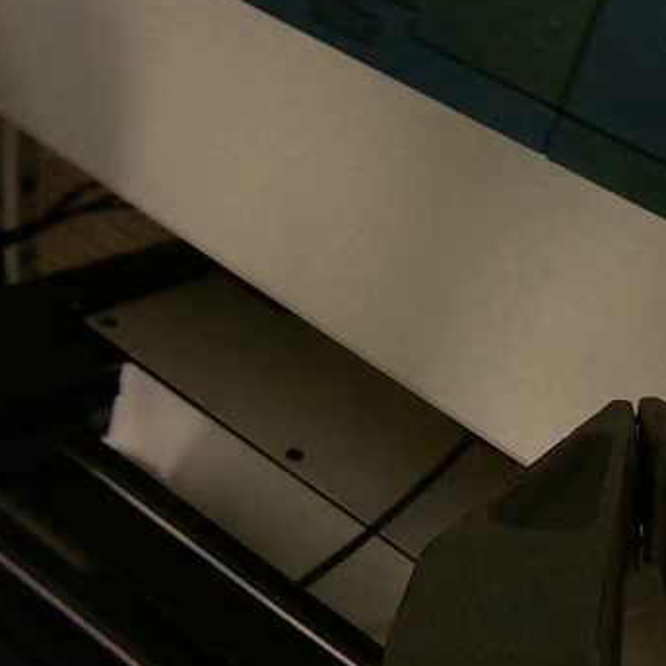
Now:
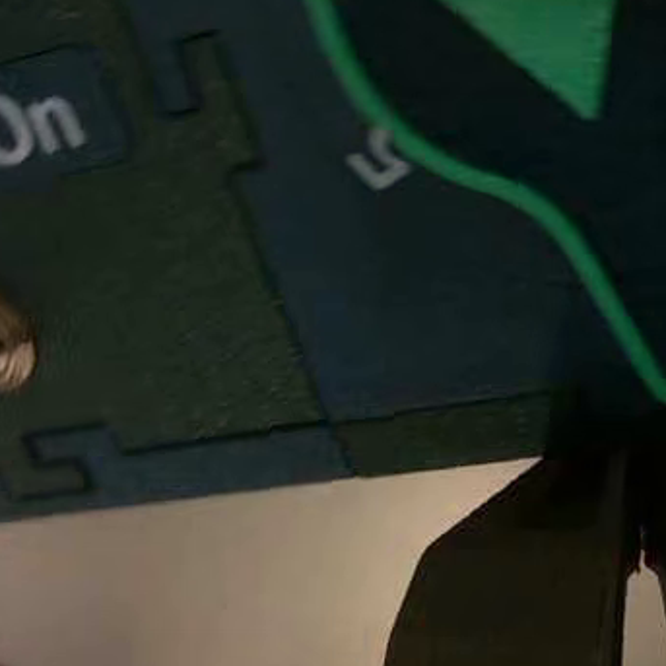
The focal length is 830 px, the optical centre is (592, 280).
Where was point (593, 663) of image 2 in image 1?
on the gripper
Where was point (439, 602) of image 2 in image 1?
on the gripper
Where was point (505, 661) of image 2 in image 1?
on the gripper
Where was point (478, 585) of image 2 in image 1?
on the gripper
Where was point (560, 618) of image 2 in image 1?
on the gripper
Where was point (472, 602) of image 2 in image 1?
on the gripper
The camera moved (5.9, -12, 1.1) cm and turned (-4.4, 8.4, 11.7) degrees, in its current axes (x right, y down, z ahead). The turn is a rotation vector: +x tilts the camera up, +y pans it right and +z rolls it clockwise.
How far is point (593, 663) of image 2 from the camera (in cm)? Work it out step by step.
Same point in image 1: it moves with the camera, so can't triangulate
Depth: about 6.9 cm
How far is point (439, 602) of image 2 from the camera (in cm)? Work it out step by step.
Same point in image 1: it moves with the camera, so can't triangulate
Depth: about 7.4 cm
